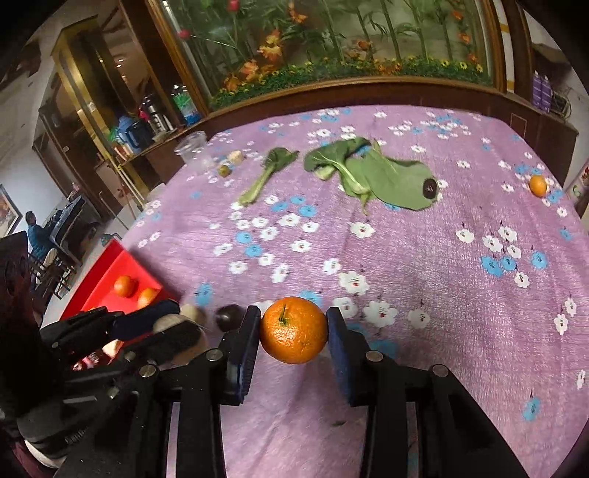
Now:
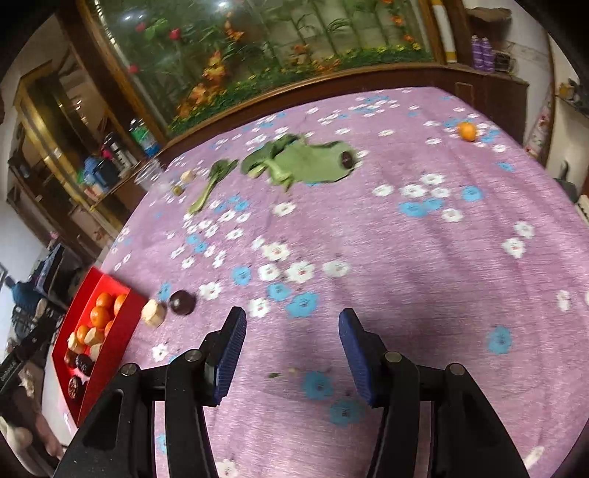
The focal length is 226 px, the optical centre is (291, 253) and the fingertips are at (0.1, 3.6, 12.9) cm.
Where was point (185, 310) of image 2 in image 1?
[232, 327]
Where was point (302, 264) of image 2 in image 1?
[382, 304]
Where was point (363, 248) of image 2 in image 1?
[445, 300]
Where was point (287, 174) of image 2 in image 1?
[367, 187]
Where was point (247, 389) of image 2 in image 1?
[307, 435]
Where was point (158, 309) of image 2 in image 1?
[197, 316]
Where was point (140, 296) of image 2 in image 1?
[170, 290]
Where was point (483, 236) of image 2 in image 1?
[542, 308]
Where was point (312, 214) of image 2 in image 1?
[394, 245]
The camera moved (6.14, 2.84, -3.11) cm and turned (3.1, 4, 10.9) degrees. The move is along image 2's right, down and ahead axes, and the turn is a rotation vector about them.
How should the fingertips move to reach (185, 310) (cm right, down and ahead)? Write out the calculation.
Same point in image 1: (232, 327)
Lens distortion: too large to triangulate
Depth by eye ≈ 21.4 cm
Right of the camera ≈ -11.1 cm
Down from the camera ≈ 6.0 cm
From the fingertips = (right, down, depth) − fingertips = (-11.1, 6.0, 21.4) − (0.1, 3.6, 12.9) = (-11.2, 2.4, 8.5) cm
Would the fingertips close on that exact spot? no
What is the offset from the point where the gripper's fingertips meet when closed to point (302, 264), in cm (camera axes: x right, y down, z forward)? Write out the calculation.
Same point in image 1: (382, 304)
Lens distortion: too large to triangulate
Depth by eye ≈ 20.6 cm
Right of the camera = (x − centre x) × depth ÷ focal length = (302 − 291) × 20.6 ÷ 226 = 1.0 cm
Down from the camera = (y − centre y) × depth ÷ focal length = (264 − 253) × 20.6 ÷ 226 = 1.0 cm
From the fingertips = (right, down, depth) − fingertips = (1.0, 1.0, 20.6) − (0.1, 3.6, 12.9) = (0.9, -2.6, 7.7) cm
Would the fingertips close on that exact spot? no
